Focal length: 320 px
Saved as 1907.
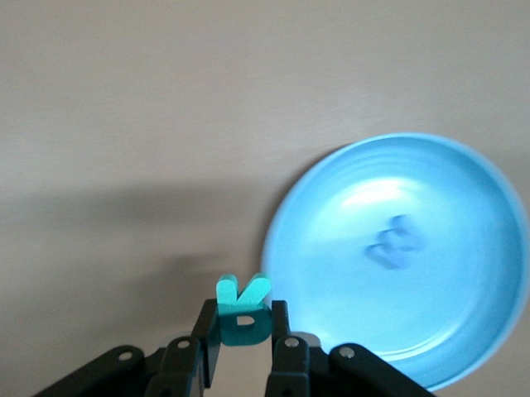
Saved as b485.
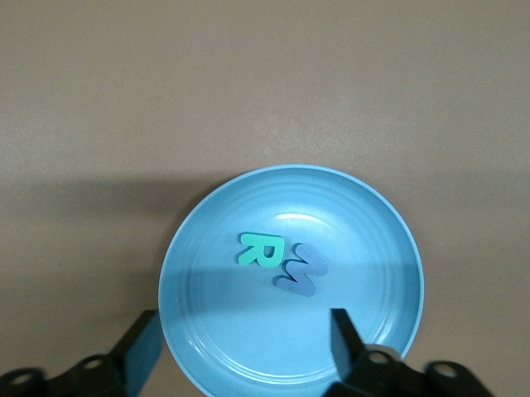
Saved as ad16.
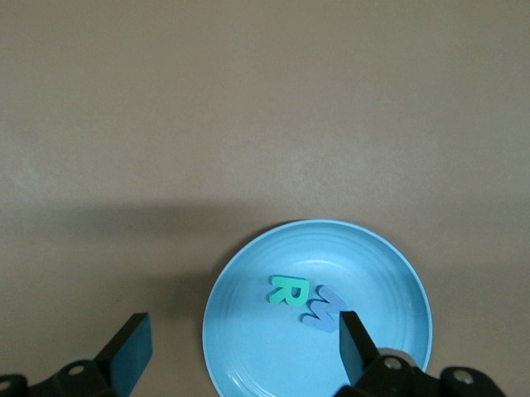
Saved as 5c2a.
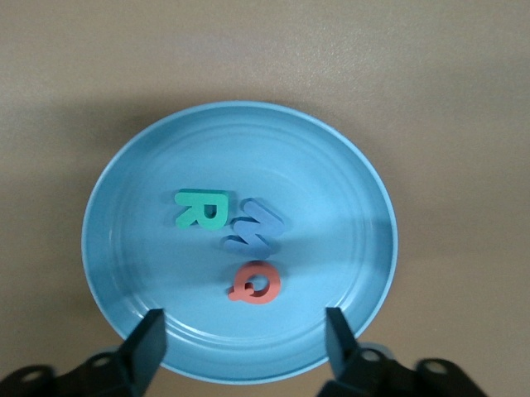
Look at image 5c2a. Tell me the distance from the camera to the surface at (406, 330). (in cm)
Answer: 25 cm
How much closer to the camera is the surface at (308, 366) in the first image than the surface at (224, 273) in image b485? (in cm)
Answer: 15 cm
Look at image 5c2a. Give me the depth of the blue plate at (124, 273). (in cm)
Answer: 22 cm
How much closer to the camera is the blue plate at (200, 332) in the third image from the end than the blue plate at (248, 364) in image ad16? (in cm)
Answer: 4 cm
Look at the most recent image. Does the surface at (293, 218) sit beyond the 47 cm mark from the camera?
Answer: no
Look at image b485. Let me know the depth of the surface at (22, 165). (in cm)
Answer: 24 cm
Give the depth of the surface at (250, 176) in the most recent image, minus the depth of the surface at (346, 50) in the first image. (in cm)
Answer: -4 cm
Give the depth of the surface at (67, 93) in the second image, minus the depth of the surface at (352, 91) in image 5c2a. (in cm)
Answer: 4 cm
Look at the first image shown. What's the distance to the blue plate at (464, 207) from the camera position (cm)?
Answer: 25 cm
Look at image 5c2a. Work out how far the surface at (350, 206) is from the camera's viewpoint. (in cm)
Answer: 21 cm
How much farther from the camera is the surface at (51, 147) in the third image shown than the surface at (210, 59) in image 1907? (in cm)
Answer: 5 cm
